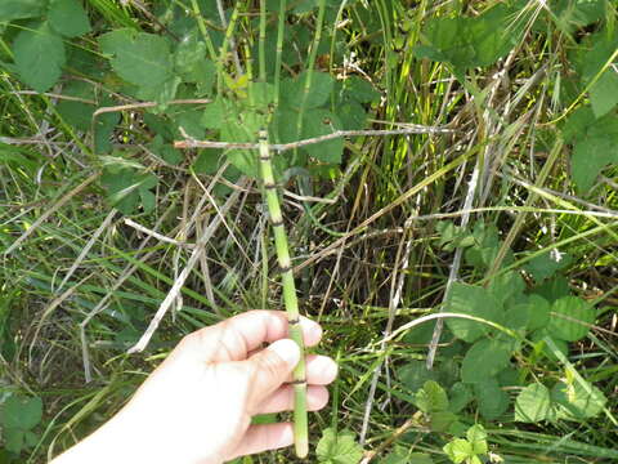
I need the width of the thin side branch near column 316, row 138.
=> 4 mm
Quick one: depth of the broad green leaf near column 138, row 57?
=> 849 mm
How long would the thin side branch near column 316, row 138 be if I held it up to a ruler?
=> 223 mm
